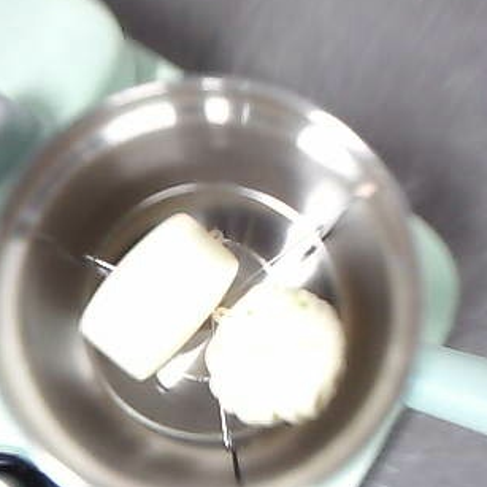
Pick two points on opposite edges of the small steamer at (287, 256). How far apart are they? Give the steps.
True size ≈ 13.6 cm
Opposite edges: (265, 84), (316, 481)
Size in pixels = √((316 - 265)² + (481 - 84)²) = 400 px
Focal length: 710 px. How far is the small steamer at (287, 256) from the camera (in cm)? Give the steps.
Depth = focal length · true size / size in pixels = 710 · 13.6 / 400 = 24.1 cm
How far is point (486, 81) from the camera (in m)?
0.40
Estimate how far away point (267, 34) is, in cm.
39.7
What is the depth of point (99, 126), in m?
0.24
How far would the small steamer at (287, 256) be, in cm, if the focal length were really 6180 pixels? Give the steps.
Depth = focal length · true size / size in pixels = 6180 · 13.6 / 400 = 210.1 cm
